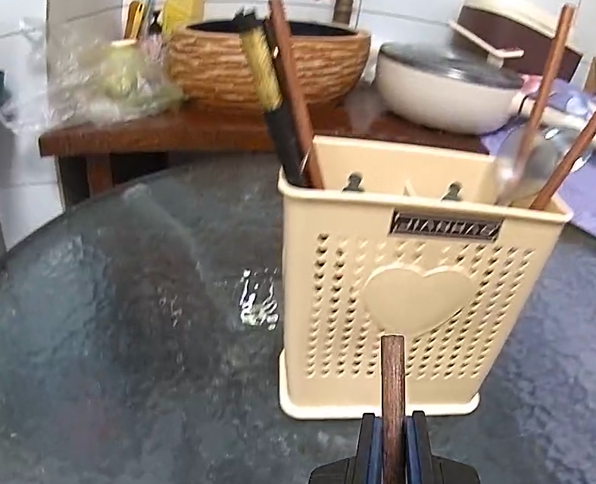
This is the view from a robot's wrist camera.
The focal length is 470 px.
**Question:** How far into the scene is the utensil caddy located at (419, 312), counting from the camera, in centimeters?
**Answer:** Looks like 23cm.

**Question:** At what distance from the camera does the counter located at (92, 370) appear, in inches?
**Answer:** The depth is 12in.

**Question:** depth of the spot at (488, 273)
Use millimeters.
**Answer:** 219mm, roughly.

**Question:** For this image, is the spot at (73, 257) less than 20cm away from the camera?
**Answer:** No

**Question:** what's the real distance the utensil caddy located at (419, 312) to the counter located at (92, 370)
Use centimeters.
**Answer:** ~23cm

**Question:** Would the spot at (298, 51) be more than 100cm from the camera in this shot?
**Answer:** No

